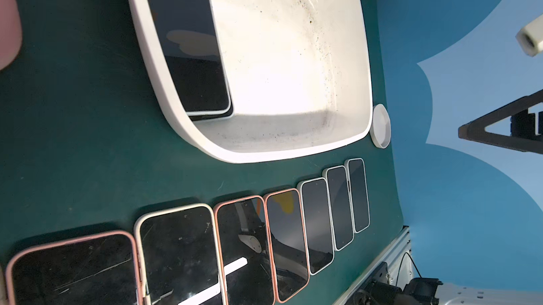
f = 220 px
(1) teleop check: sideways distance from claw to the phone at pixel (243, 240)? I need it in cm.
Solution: Left by 5.6cm.
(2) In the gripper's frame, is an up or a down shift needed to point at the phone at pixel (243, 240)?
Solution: Down.
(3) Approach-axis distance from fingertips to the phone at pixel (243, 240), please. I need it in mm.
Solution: 152mm.
